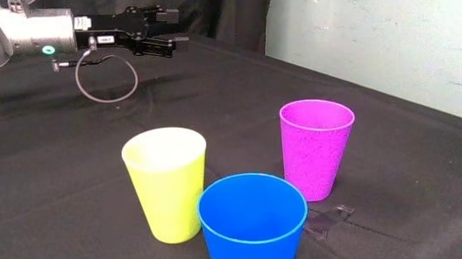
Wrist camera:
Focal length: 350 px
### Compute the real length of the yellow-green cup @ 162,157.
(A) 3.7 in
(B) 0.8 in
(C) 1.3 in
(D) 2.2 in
A

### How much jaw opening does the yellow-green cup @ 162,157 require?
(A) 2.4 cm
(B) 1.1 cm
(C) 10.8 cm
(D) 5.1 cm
D

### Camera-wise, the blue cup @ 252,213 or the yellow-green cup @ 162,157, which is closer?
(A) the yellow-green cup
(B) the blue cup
B

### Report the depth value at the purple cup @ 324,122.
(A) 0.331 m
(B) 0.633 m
A

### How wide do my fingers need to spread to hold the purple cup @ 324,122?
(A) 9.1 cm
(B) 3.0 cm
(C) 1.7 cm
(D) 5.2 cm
D

